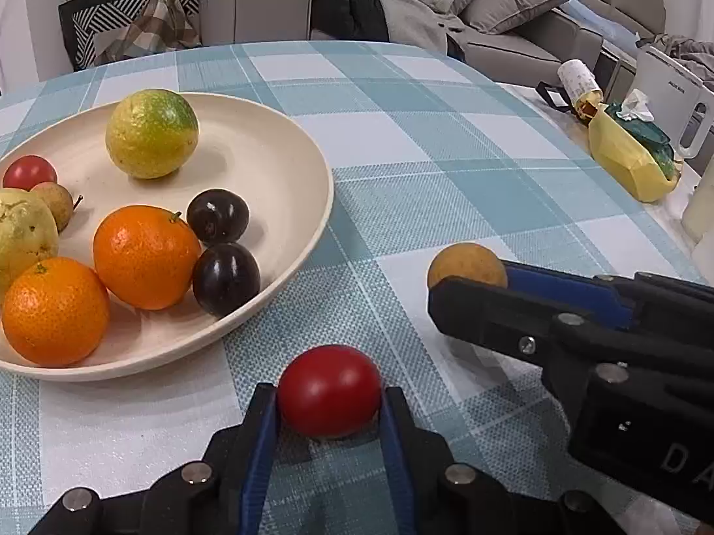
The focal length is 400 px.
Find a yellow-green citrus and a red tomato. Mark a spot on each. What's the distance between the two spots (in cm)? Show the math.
Yellow-green citrus: pixel (151, 124), depth ≈ 16.3 cm
Red tomato: pixel (330, 390), depth ≈ 10.8 cm
Difference in the image plane ≈ 13.4 cm
Depth difference = 16.3 - 10.8 = 5.5 cm
Straight-line distance = √(difference in the image plane² + depth difference²) = √(13.4² + 5.5²) = 14.5 cm
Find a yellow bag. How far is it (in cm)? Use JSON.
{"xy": [626, 157], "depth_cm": 42.9}
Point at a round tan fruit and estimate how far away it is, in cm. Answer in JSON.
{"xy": [465, 266], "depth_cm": 12.6}
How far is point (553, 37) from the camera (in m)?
1.16
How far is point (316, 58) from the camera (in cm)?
35.9
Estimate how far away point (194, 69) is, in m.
0.32
